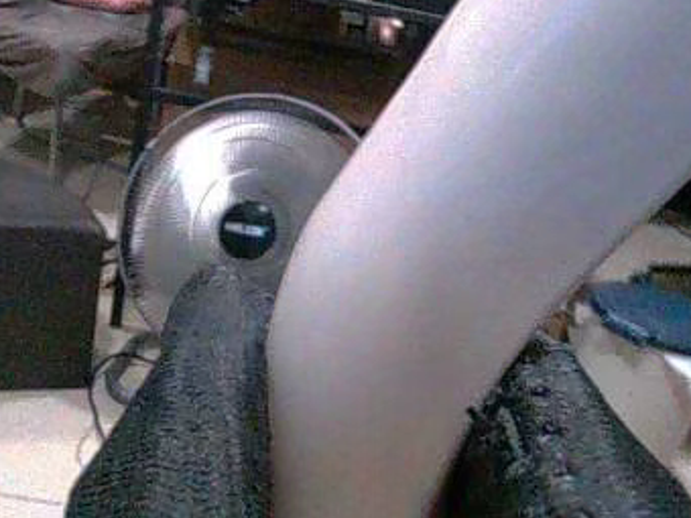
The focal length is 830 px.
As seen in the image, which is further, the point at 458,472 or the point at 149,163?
the point at 149,163

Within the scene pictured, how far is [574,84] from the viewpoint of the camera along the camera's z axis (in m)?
0.065

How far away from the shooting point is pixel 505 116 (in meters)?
0.066

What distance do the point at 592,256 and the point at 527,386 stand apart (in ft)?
0.042

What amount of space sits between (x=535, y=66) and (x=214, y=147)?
3.922 feet

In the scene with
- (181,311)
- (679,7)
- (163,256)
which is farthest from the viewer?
(163,256)

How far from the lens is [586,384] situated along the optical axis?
0.075m

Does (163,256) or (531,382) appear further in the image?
(163,256)

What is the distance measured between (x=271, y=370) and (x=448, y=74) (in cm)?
3.1

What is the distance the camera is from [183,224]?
1.215 meters

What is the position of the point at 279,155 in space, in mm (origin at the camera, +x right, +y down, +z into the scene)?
(-100, -155, 1230)

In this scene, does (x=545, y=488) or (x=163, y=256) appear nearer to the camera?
(x=545, y=488)

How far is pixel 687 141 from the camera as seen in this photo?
6.6 centimetres

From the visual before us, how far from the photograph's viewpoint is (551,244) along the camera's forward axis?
0.221 ft

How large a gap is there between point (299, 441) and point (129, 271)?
1.229 metres

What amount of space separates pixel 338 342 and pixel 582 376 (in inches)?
0.88

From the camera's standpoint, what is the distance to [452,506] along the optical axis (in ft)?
0.252

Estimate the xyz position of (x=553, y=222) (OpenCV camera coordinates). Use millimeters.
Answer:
(16, -3, 67)

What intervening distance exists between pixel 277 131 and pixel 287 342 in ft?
3.890

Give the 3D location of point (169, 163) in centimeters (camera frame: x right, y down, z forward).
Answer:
(-26.7, -14.4, 123.1)

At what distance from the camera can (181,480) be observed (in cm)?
5.9

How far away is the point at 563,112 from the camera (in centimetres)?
6.5

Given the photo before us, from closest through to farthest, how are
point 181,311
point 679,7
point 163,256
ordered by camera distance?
point 679,7
point 181,311
point 163,256
